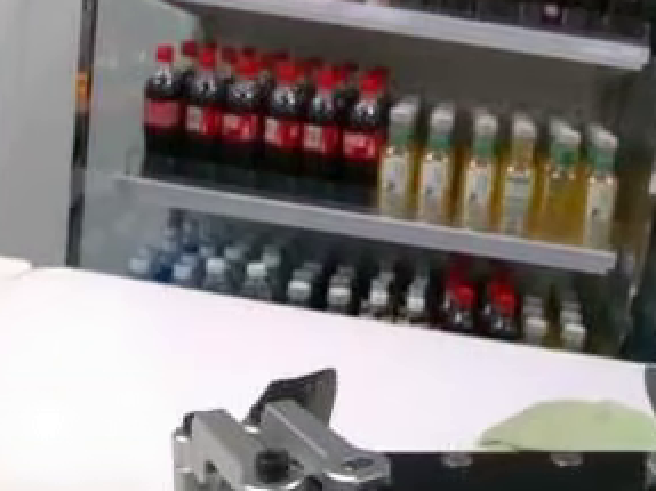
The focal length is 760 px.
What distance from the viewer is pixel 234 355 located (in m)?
0.540

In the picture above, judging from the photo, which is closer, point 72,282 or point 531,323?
point 72,282

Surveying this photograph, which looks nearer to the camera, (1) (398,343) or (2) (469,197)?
(1) (398,343)

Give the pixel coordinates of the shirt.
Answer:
(586,428)

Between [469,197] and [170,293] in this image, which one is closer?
[170,293]

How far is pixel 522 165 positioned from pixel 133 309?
34.17 inches

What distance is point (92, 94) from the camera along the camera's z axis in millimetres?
1381

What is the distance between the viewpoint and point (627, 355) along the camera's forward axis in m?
1.219

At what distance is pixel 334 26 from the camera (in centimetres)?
156.8

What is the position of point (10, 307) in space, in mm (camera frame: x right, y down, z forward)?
(-221, 42, 580)

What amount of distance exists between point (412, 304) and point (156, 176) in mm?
514

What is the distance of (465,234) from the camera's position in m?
1.299

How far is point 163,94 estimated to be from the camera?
54.55 inches

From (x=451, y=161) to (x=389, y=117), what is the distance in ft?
0.445

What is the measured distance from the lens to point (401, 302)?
4.675 feet

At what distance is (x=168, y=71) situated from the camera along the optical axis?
1.386 metres

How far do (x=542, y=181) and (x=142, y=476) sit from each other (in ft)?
3.411

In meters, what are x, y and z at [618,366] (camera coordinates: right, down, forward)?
(0.230, 0.097, 0.575)
